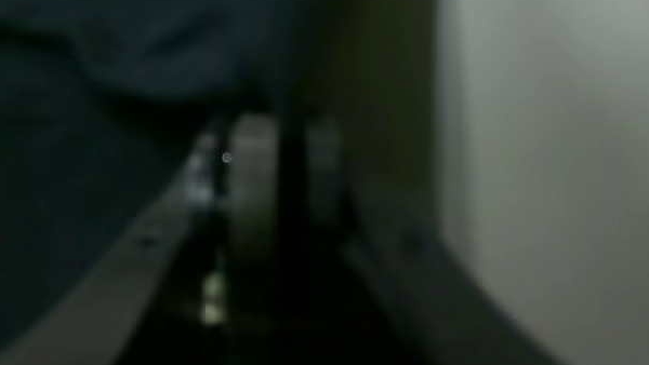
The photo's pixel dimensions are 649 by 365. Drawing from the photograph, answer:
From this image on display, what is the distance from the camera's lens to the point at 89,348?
6.2 centimetres

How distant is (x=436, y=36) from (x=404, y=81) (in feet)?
0.052

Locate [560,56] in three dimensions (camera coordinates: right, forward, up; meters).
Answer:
(0.063, 0.165, 0.034)

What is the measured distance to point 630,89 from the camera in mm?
161

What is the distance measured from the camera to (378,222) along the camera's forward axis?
0.087 m

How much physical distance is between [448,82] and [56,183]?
4.88 inches

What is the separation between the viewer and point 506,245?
0.548 ft

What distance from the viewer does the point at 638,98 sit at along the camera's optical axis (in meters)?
0.161

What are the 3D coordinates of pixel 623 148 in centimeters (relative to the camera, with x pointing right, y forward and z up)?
(7.7, 16.1, 0.9)

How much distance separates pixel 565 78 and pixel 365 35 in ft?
0.180

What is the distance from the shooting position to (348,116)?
16.8cm

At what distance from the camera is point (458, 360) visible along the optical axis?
64 millimetres

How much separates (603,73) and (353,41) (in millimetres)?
66

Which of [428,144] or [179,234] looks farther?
[428,144]

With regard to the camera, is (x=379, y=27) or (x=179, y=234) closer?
(x=179, y=234)

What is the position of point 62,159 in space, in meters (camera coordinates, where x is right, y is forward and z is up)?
(-0.084, 0.182, 0.007)

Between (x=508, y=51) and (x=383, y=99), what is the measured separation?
36mm

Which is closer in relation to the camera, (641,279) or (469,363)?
(469,363)

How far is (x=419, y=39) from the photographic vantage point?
0.569 ft

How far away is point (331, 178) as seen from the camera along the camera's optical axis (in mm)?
96

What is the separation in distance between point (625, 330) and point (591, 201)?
0.035 meters
